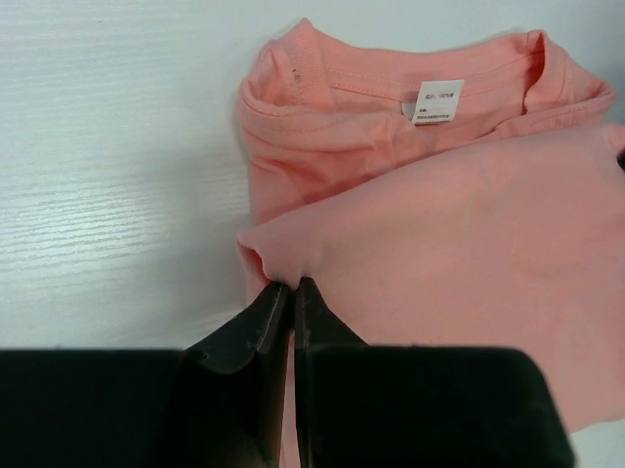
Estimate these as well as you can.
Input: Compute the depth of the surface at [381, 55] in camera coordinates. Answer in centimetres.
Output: 20.0 cm
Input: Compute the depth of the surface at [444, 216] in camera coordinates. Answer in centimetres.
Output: 17.7 cm
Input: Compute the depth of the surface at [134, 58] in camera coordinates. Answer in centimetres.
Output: 16.7 cm
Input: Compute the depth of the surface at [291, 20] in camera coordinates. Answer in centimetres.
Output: 18.7 cm
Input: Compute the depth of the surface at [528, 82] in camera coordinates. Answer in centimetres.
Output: 22.9 cm
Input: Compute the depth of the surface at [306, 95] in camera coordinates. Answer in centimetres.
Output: 18.6 cm
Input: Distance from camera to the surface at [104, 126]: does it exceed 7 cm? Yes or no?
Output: Yes
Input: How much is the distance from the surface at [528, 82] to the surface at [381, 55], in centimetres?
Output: 10.0 cm
